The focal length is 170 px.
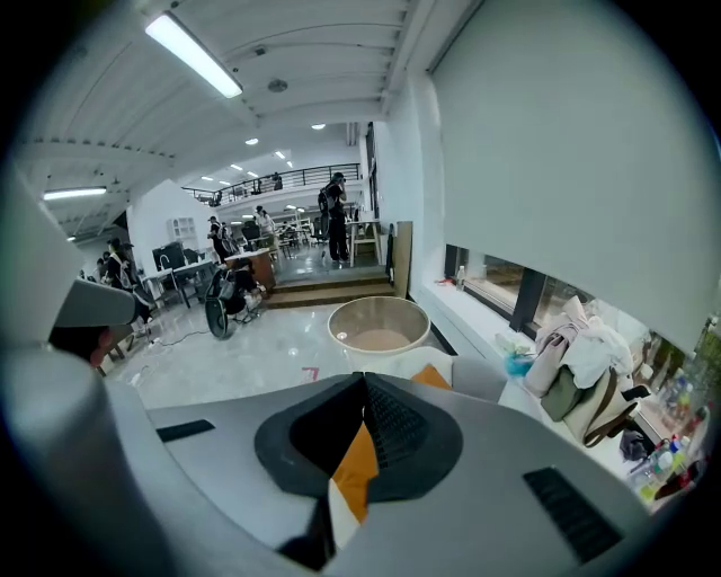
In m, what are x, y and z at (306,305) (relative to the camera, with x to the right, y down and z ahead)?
(-0.769, 0.213, 2.243)

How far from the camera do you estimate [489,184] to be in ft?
2.705

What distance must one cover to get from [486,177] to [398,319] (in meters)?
1.163

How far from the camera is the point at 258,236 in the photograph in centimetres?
324.9

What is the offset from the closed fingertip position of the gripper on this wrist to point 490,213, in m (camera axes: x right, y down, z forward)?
(0.815, -0.542, 0.774)

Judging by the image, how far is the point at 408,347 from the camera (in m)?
0.745

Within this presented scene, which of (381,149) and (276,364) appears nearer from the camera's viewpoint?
(276,364)

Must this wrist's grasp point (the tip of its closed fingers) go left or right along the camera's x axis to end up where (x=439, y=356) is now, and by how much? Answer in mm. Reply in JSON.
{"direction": "right", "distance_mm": 353}

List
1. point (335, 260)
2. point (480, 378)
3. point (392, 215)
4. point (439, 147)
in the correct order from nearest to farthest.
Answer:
point (480, 378), point (439, 147), point (392, 215), point (335, 260)

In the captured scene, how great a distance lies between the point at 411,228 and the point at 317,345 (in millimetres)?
1566

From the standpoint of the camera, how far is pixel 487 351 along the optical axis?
773 mm

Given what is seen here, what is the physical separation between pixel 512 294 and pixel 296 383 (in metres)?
1.699

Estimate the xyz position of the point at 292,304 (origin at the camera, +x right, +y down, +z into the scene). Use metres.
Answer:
(-0.979, 0.200, 2.235)

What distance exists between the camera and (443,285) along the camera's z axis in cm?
155.0

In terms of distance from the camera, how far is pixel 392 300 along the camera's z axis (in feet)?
4.092

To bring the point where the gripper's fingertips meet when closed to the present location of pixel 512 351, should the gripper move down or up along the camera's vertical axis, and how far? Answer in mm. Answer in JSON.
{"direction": "down", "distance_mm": 242}

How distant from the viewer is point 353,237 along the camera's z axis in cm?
263.3

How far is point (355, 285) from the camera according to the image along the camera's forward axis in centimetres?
253.1

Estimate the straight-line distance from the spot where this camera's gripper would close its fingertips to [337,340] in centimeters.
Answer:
76.9

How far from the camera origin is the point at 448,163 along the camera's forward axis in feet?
3.878

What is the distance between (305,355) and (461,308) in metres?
1.306

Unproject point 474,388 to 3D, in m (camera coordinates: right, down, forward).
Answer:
(0.462, 0.407, 0.575)

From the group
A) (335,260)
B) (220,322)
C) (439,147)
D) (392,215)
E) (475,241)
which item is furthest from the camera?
(335,260)

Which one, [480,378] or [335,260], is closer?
[480,378]

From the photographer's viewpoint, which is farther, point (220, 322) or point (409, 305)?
point (220, 322)

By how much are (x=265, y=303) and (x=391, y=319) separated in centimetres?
187.1

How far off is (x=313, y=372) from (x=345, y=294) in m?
1.233
